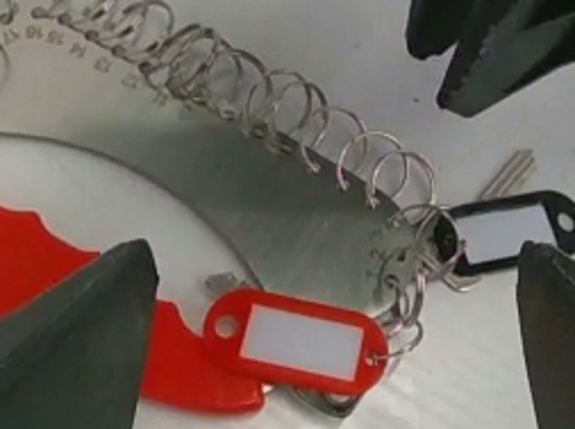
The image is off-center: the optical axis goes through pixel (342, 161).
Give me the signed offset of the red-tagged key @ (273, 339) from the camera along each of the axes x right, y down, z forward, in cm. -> [-1.8, 4.6, 23.1]
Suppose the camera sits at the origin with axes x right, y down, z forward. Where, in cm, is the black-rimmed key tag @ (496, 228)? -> [4.6, 2.0, 26.5]
